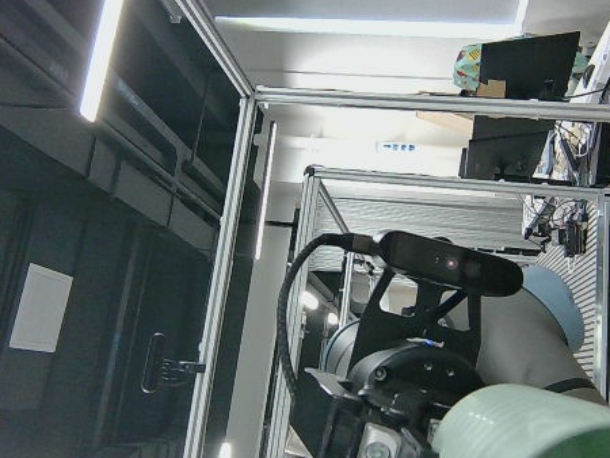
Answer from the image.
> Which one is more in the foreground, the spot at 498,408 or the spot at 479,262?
The spot at 498,408
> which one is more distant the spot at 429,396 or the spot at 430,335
The spot at 430,335
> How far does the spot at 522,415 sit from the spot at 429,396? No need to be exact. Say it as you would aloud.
One hundred forty-five millimetres
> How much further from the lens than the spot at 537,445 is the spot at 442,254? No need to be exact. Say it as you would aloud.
Two hundred four millimetres
